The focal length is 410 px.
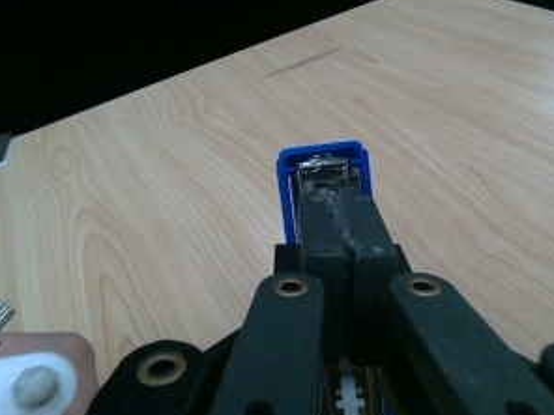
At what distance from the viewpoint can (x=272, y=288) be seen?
72 millimetres

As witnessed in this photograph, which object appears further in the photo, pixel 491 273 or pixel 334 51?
pixel 334 51

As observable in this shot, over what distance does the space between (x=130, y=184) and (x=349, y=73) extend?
8.27 inches

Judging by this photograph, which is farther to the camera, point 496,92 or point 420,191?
point 496,92

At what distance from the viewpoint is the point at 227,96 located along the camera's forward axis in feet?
1.21

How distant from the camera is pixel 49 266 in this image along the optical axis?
0.837ft

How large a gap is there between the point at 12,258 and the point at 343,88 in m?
0.27

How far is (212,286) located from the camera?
0.732ft

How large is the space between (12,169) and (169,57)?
34.2 centimetres

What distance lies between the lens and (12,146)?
1.203 feet

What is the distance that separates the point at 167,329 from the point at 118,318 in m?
0.03

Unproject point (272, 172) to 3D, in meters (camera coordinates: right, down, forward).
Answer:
(-0.003, -0.024, 0.283)

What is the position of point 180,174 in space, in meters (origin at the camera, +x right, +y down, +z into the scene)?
(-0.069, -0.024, 0.299)

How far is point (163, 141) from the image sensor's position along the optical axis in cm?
33.3

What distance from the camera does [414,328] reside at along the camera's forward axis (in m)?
0.06

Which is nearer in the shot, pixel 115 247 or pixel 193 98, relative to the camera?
pixel 115 247

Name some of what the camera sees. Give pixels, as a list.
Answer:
- raised lid [322, 163]

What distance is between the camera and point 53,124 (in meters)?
0.38
